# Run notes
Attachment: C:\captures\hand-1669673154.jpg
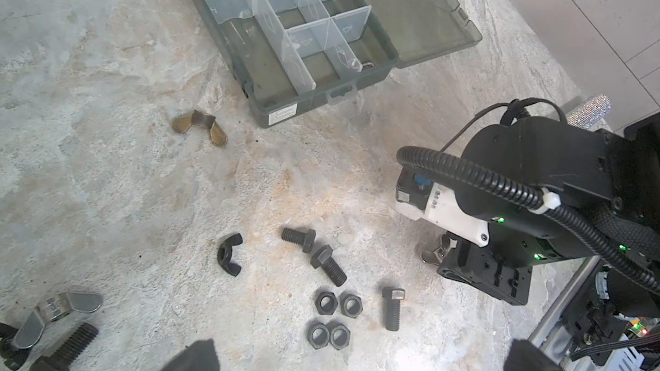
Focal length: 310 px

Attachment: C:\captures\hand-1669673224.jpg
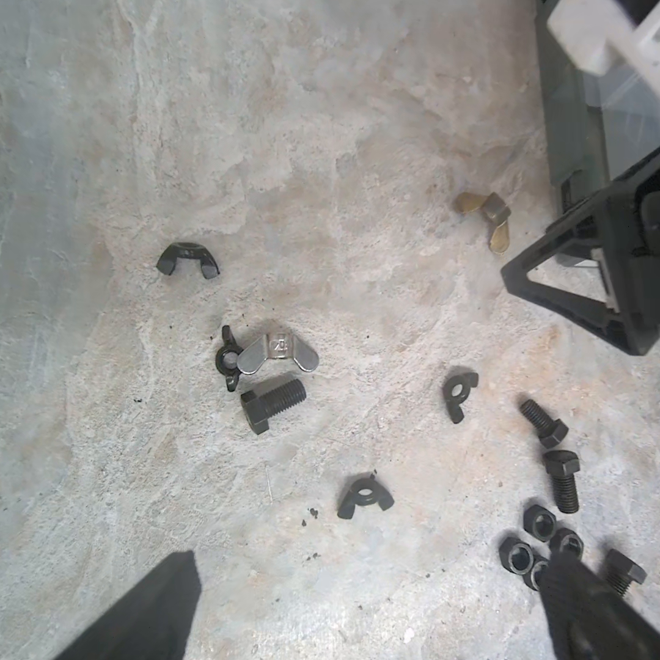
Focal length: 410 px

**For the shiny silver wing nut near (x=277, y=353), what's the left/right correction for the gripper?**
left by 0.058 meters

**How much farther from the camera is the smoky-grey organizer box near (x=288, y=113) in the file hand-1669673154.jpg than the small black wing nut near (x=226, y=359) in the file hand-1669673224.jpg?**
0.081 meters

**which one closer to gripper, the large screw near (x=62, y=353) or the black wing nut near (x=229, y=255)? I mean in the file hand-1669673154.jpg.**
the black wing nut

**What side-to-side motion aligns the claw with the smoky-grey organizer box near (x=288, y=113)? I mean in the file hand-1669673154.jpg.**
left by 0.081 meters

